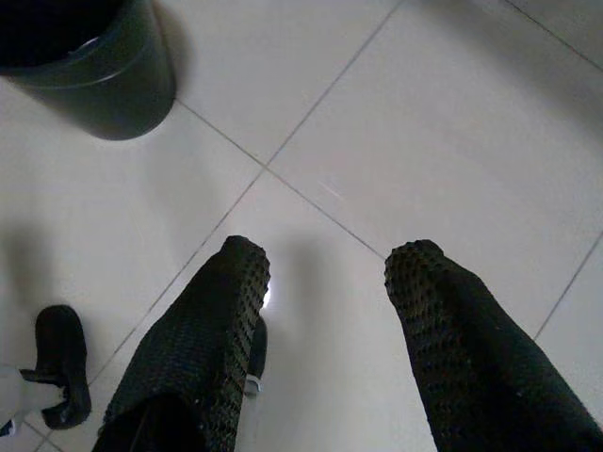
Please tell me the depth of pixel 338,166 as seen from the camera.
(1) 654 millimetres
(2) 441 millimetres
(1)
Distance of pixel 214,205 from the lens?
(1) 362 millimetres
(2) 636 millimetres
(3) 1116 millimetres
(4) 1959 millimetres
(2)
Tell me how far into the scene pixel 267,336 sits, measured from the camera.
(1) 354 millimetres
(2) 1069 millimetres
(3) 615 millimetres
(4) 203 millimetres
(3)
